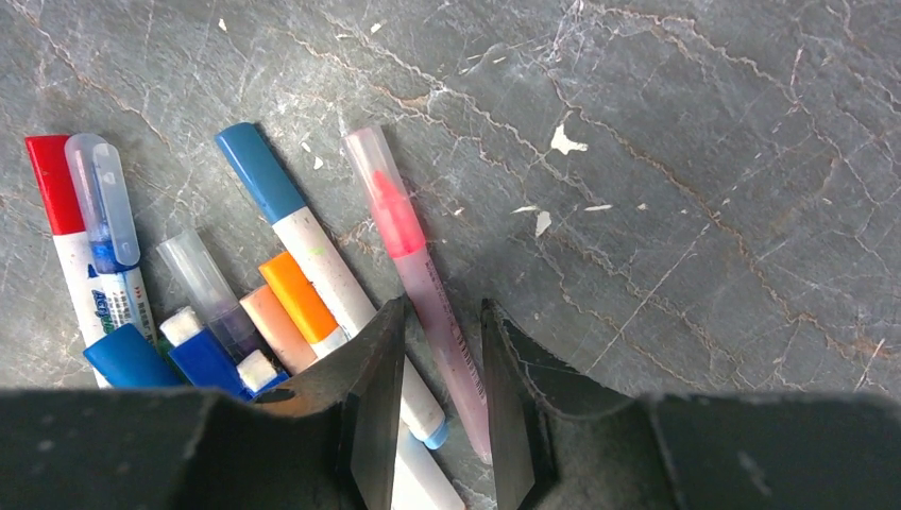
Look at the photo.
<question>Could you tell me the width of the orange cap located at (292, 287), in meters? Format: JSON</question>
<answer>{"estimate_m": 0.011}</answer>
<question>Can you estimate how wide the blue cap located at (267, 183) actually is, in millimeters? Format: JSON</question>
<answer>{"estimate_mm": 12}</answer>
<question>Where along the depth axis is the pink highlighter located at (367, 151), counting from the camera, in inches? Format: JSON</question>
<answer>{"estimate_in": 5.2}</answer>
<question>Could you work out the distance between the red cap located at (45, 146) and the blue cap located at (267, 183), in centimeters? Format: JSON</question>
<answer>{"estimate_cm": 7.0}</answer>
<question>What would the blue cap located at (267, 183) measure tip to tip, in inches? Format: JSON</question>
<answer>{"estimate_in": 1.2}</answer>
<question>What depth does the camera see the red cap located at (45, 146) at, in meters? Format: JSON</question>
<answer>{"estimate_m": 0.139}</answer>
